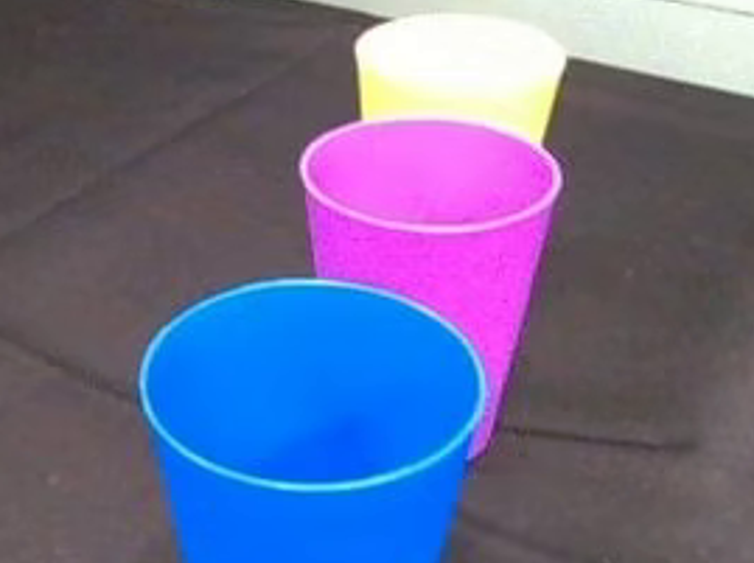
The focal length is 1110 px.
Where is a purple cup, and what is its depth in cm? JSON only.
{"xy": [433, 264], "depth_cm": 25.2}
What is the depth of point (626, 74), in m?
0.53
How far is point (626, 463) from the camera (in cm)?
30.3
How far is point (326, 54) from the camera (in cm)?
56.3
